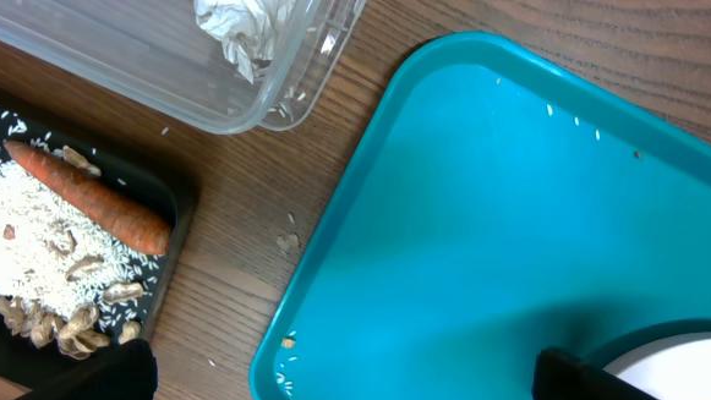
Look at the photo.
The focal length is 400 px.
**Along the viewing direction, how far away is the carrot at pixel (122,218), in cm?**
around 25.1 cm

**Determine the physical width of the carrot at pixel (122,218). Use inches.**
around 0.8 in

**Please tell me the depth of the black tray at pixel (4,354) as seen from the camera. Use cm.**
around 30.5 cm

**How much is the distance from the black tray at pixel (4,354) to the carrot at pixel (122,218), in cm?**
around 17.1 cm

